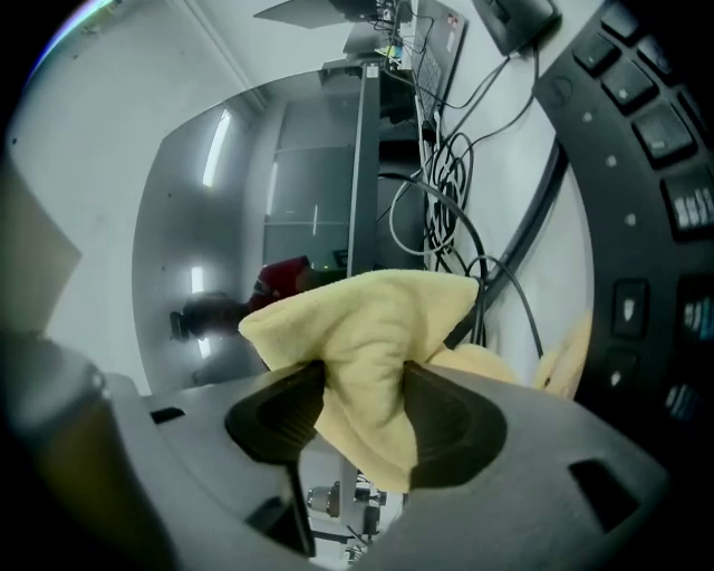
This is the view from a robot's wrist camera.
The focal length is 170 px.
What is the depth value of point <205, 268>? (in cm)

Maybe 215.0 centimetres.

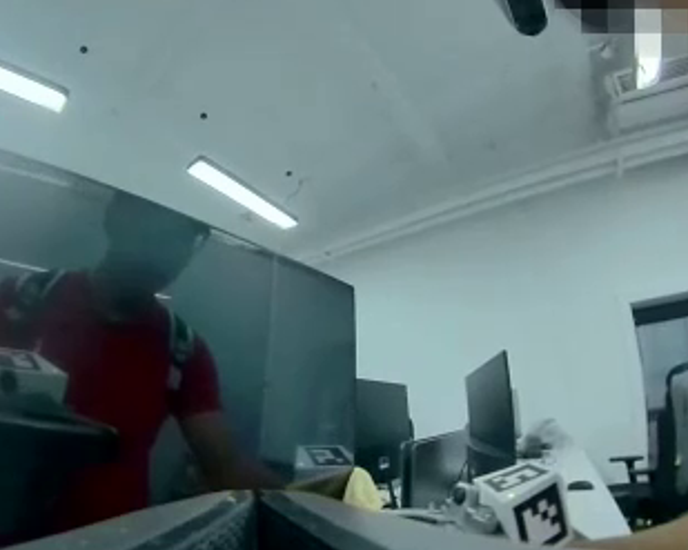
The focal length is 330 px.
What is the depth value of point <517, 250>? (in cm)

Maybe 304.6 centimetres.

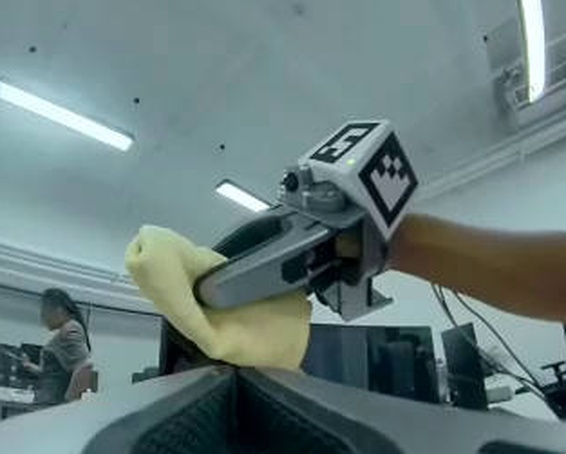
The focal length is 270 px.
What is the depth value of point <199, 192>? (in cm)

Maybe 358.3 centimetres.

